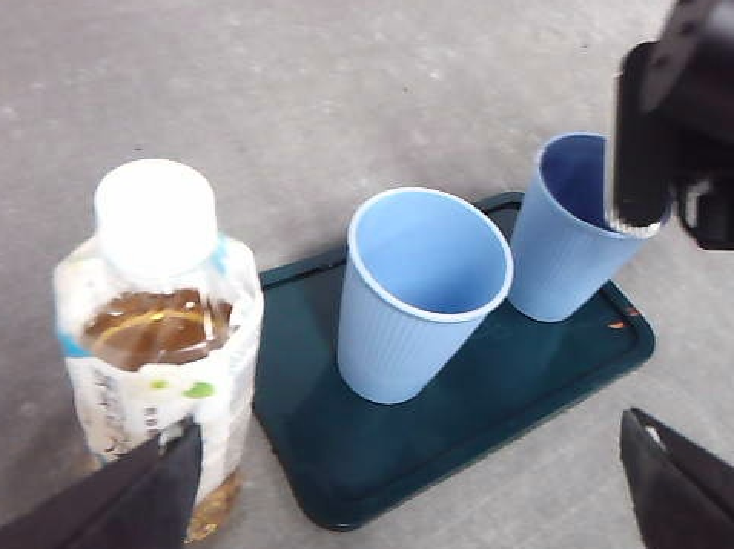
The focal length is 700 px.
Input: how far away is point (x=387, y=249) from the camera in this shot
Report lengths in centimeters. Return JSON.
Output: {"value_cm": 37.8}
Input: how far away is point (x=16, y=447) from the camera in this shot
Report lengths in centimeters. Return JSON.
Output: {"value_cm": 35.8}
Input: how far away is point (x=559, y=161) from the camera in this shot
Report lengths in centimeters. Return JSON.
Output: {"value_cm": 42.2}
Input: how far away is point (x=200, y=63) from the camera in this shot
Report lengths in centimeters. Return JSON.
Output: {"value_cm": 56.1}
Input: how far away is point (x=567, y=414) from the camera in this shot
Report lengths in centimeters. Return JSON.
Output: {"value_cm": 42.8}
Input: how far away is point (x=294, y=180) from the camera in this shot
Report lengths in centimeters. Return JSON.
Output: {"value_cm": 50.4}
